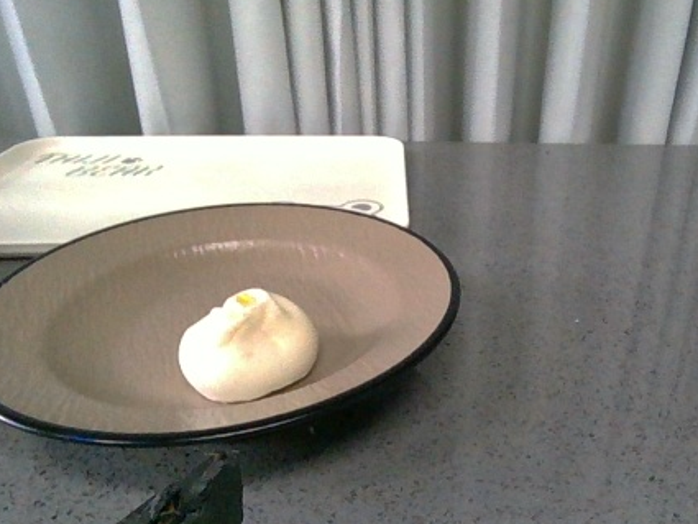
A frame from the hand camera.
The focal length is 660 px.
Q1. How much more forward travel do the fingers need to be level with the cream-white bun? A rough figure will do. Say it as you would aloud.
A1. one hundred forty-four millimetres

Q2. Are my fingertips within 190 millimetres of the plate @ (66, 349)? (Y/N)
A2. N

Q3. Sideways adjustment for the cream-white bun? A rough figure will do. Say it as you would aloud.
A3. left: eighty-two millimetres

